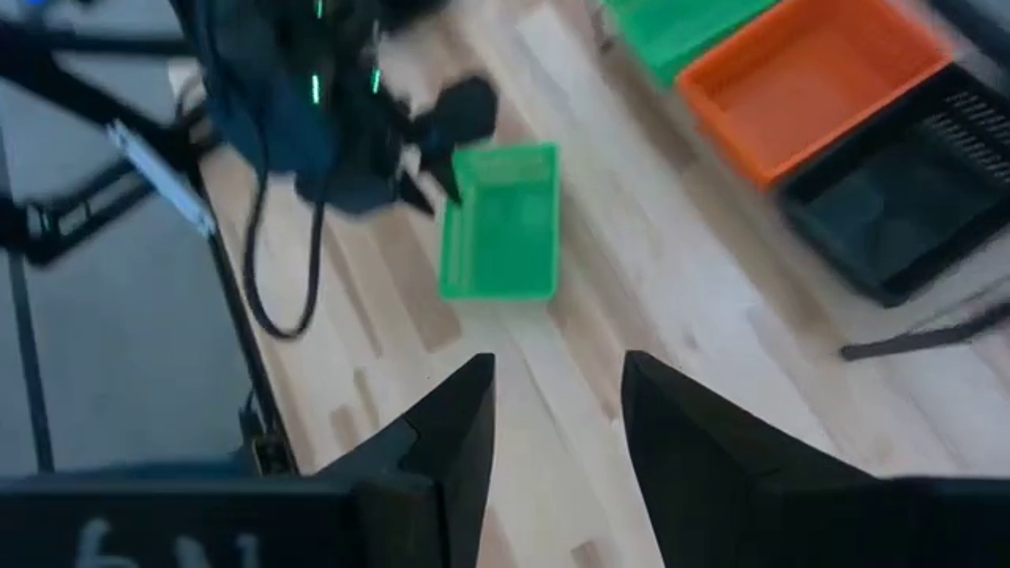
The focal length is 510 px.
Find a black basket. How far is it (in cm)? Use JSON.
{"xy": [895, 202], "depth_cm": 39.7}
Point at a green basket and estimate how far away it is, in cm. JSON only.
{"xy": [502, 227], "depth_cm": 54.5}
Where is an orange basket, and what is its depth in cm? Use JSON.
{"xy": [822, 62], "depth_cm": 42.8}
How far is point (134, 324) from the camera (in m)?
1.53
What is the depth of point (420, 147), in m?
0.39
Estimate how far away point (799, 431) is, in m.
0.43
